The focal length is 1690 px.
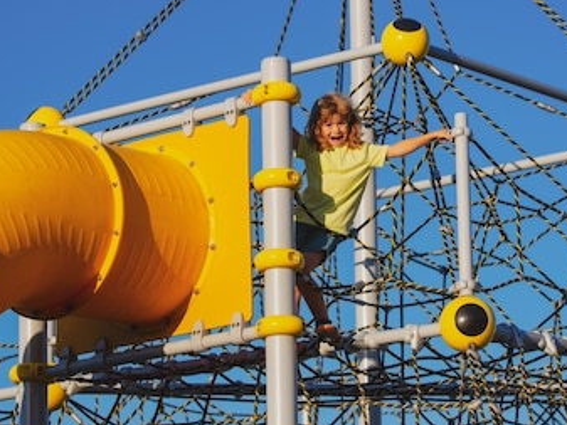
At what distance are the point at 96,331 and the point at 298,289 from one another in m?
1.05

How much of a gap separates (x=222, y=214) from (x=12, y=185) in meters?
1.07

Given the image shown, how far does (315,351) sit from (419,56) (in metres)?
1.53

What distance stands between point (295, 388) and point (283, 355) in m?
0.15

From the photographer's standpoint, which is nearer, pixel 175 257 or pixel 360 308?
pixel 175 257

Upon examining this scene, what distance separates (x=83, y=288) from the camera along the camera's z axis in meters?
7.53

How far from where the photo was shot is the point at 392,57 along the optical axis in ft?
26.9

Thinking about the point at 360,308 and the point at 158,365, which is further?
the point at 360,308

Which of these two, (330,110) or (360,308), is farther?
(360,308)

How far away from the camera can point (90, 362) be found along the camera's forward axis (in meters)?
8.19

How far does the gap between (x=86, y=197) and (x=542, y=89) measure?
2.56 metres

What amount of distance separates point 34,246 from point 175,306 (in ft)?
2.75

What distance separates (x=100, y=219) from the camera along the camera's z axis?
7442 millimetres

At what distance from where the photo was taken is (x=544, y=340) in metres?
8.48

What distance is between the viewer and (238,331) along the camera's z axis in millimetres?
7475

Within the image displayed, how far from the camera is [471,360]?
27.4 feet

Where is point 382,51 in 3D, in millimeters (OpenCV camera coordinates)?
(483, -786, 8201)

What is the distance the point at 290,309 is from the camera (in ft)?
24.0

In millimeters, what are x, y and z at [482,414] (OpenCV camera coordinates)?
(1128, 1147, 9609)

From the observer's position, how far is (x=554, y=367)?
30.7 feet

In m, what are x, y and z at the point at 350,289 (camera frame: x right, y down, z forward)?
(0.34, 0.39, 8.55)
